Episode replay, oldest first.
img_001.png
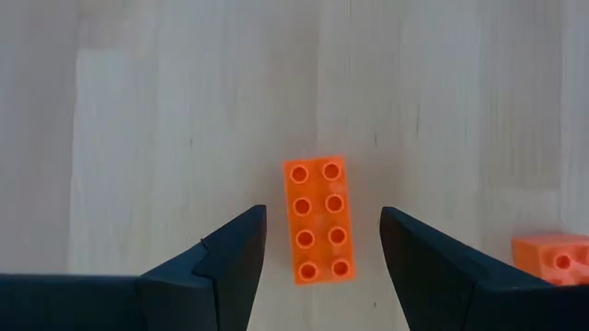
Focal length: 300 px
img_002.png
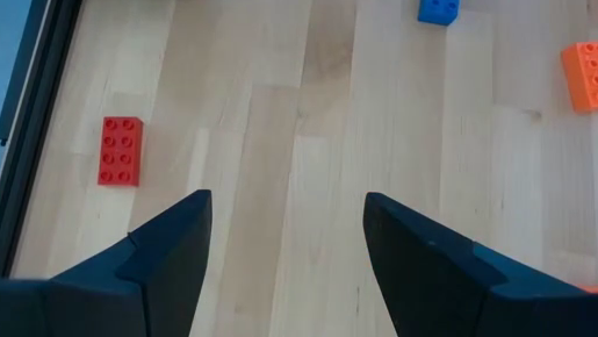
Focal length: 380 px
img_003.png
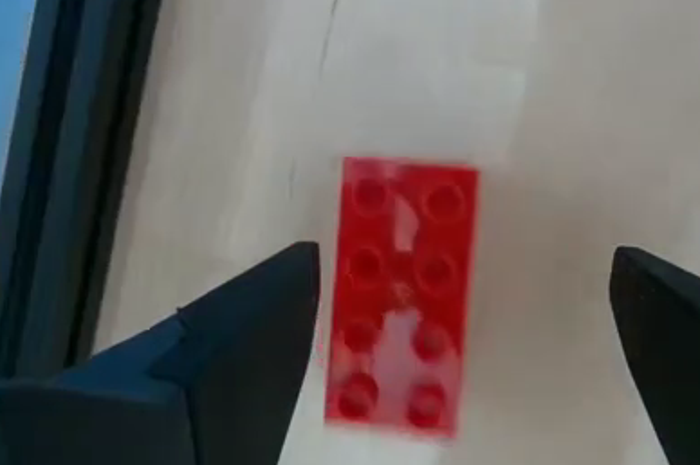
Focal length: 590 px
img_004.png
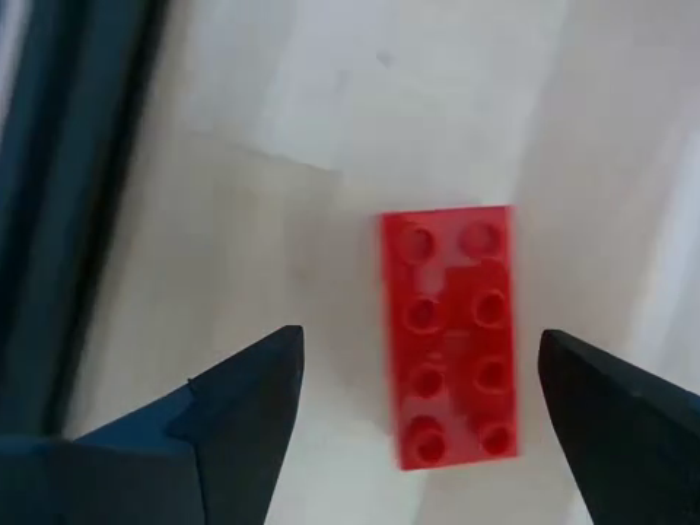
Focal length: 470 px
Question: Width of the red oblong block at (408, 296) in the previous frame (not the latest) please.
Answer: roughly 1.2 inches

